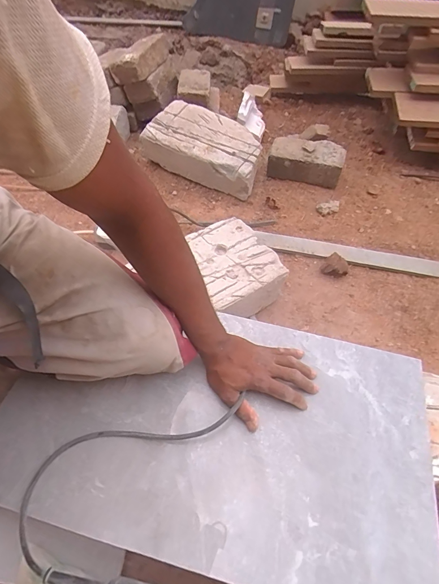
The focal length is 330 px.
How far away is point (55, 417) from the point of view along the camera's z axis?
1.547ft

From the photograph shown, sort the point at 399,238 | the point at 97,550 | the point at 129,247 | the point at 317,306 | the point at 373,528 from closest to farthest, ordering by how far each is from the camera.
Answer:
the point at 129,247 → the point at 373,528 → the point at 97,550 → the point at 317,306 → the point at 399,238

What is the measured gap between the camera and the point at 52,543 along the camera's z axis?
17.83 inches

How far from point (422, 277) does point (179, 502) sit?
73.4 cm

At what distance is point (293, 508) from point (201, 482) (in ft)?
0.387

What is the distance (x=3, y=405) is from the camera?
18.98 inches

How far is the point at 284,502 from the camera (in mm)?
418

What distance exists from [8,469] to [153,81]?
1.058m

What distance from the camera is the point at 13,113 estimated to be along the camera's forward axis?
0.654ft

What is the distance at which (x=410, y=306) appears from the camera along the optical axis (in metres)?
0.759

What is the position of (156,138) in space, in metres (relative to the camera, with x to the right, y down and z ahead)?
(-0.178, -0.438, 0.949)

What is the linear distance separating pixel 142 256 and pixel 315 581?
412 mm

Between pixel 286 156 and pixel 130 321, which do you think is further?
pixel 286 156

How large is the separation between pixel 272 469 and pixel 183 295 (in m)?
0.258

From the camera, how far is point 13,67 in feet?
0.589

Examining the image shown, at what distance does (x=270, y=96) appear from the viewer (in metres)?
1.297

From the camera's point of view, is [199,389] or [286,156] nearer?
[199,389]

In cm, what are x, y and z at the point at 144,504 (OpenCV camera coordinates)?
(-9.3, 26.2, 41.2)

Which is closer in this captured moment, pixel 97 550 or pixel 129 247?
pixel 129 247

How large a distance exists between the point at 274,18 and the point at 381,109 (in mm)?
944

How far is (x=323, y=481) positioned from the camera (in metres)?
0.430

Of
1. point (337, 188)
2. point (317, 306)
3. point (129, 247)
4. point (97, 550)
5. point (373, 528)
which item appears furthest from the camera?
point (337, 188)

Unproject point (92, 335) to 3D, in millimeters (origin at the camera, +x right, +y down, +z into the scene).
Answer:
(-150, 51, 395)
